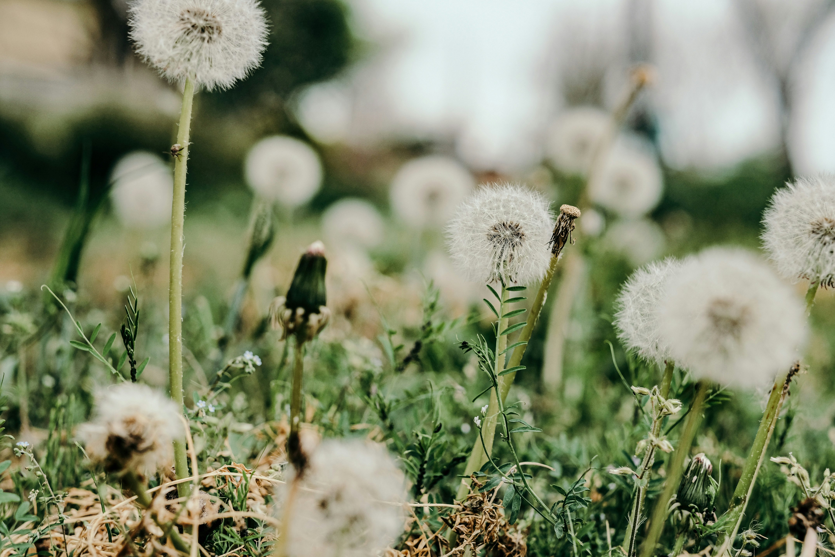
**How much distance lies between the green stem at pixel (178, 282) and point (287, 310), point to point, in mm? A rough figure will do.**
42 mm

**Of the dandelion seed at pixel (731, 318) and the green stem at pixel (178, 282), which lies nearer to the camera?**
The dandelion seed

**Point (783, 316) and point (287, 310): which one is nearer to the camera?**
Point (783, 316)

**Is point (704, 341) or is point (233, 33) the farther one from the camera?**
Point (233, 33)

